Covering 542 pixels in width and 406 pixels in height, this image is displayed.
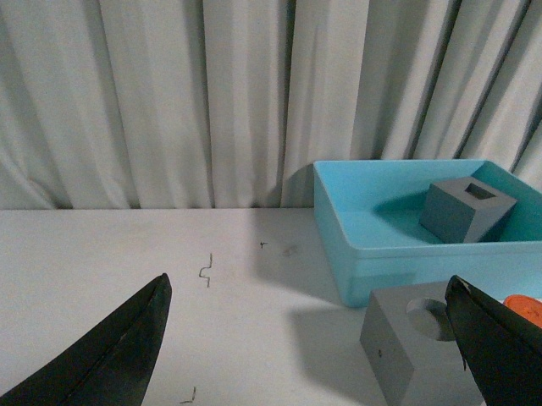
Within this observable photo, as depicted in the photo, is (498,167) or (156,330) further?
(498,167)

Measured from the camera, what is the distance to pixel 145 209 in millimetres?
626

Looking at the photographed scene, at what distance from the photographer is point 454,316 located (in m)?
0.095

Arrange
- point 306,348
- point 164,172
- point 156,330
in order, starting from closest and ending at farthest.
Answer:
1. point 156,330
2. point 306,348
3. point 164,172

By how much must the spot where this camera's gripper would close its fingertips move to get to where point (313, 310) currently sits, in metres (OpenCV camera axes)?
(0.046, 0.110, 0.328)

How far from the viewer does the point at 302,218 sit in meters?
0.605

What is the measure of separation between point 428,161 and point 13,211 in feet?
2.458

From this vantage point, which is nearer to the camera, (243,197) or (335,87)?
(335,87)

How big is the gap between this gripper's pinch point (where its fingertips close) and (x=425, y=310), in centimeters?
29.0

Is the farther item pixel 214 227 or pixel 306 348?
pixel 214 227

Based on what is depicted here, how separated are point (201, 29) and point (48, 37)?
20.1 cm

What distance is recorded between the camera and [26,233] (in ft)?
1.846

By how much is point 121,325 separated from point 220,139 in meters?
0.486

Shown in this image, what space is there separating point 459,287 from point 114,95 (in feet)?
1.758

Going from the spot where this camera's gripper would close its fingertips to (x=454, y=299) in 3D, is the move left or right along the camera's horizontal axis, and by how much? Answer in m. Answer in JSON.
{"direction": "right", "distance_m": 0.043}

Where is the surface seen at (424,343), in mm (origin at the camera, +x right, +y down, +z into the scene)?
(133, 117, 289)

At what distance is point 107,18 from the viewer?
0.432 metres

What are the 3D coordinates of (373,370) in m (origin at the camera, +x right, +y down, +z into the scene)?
(0.109, 0.173, 0.356)

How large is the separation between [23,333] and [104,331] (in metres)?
0.431

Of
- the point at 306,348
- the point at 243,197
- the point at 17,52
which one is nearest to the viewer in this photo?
the point at 306,348

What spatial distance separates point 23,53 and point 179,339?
43.0cm

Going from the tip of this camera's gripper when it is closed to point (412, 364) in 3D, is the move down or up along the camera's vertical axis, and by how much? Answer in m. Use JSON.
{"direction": "down", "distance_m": 0.107}

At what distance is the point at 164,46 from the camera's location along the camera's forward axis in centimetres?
45.7

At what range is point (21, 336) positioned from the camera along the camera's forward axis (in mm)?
395

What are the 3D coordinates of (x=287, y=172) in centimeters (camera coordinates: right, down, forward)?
(2.9, -6.0, 58.4)

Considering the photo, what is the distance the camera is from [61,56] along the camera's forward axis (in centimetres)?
45.5

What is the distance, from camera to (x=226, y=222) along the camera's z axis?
0.594m
